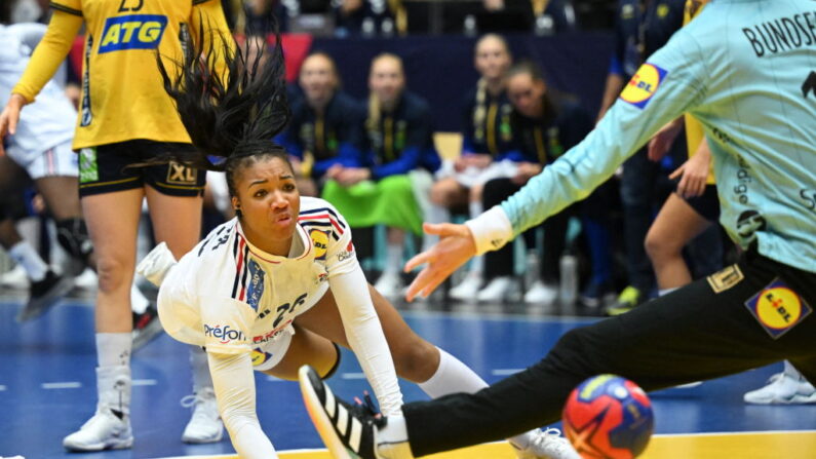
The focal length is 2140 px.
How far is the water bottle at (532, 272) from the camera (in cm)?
1719.7
